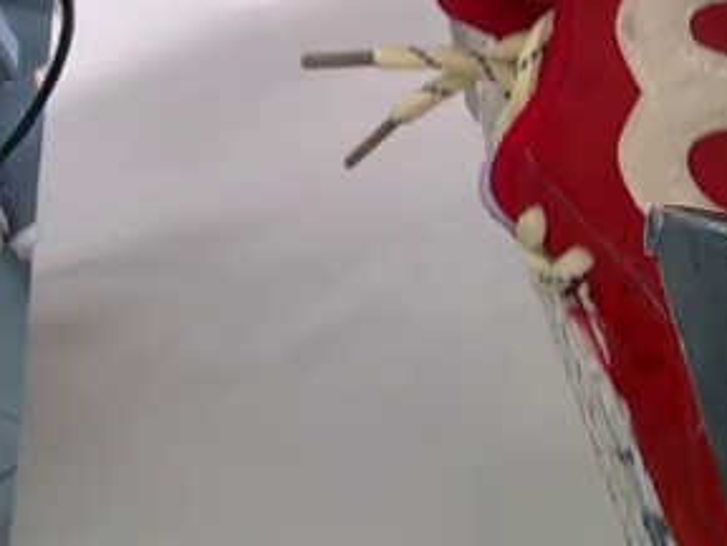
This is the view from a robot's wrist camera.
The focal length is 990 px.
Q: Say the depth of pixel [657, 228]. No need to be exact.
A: 11 centimeters
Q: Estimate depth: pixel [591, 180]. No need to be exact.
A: 18 centimeters
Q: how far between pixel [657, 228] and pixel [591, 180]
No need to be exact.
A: 8 centimeters
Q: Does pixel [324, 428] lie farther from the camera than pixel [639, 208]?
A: yes
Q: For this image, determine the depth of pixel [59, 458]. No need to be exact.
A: 35 centimeters
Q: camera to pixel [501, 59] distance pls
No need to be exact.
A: 21 centimeters
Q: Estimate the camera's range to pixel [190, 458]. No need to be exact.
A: 34 centimeters
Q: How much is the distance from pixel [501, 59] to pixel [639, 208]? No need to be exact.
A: 5 centimeters
